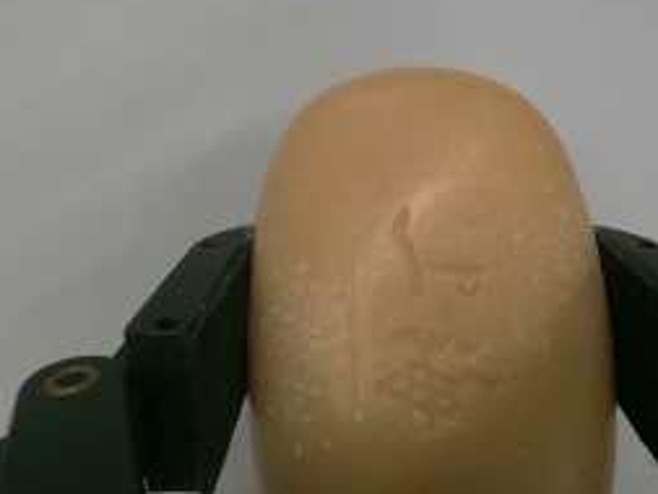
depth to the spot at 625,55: 16.1 centimetres.
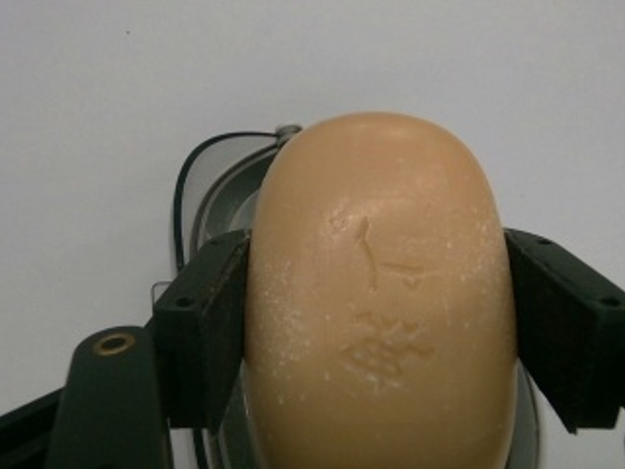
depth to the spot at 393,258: 7.8 centimetres.
